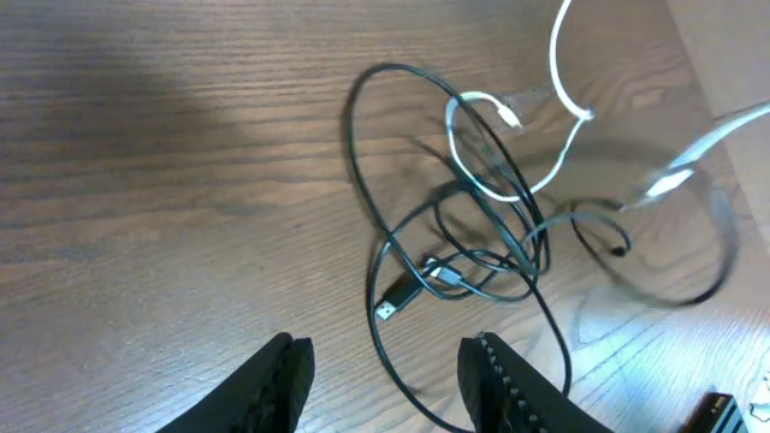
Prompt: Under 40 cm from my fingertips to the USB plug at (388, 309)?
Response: yep

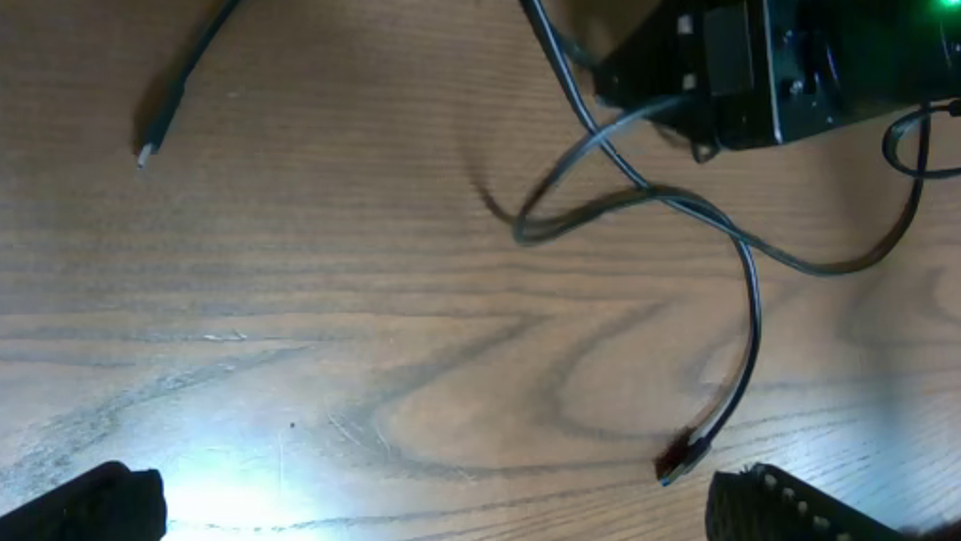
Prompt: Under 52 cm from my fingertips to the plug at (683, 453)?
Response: yep

